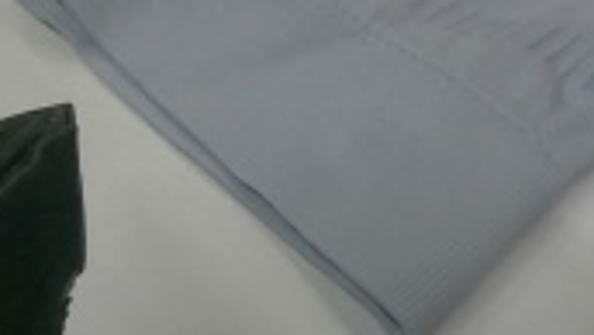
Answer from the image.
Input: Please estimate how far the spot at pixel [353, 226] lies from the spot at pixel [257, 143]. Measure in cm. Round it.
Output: About 3 cm apart.
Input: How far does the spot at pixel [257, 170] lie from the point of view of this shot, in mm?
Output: I'd say 183 mm.
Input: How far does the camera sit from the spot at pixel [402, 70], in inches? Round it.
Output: About 8 in.
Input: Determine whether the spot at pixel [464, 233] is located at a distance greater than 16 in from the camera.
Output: No.
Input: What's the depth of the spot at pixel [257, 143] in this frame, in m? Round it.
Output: The depth is 0.19 m.
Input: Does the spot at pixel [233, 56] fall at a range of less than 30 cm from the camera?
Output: Yes.
